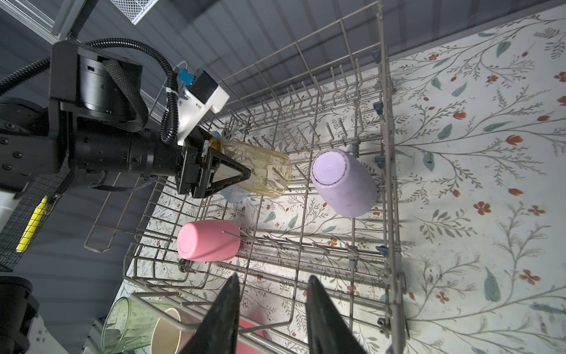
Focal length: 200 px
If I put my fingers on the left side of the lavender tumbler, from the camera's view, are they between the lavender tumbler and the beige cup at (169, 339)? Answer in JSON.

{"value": "yes"}

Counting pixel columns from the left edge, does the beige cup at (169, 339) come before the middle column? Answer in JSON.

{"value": "yes"}

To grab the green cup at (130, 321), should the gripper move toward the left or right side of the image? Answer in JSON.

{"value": "left"}

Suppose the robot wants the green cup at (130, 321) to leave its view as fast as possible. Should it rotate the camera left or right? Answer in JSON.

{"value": "right"}

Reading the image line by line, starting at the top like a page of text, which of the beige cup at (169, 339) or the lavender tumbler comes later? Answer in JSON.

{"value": "the beige cup"}

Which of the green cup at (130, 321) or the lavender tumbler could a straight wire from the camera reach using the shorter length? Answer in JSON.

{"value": "the lavender tumbler"}

